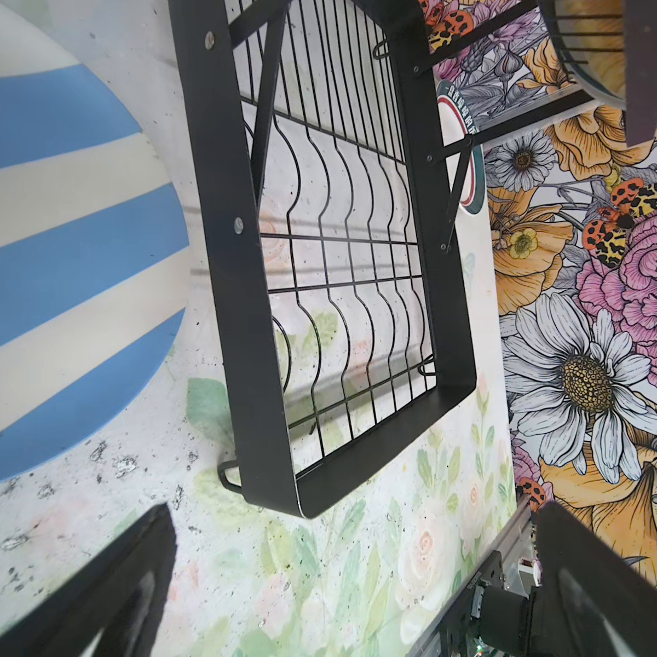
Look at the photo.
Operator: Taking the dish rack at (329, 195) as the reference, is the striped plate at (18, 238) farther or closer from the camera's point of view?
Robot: Closer.
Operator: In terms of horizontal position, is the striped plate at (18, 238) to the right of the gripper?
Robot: Nope.
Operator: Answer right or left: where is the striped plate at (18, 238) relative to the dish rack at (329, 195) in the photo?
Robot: Left.
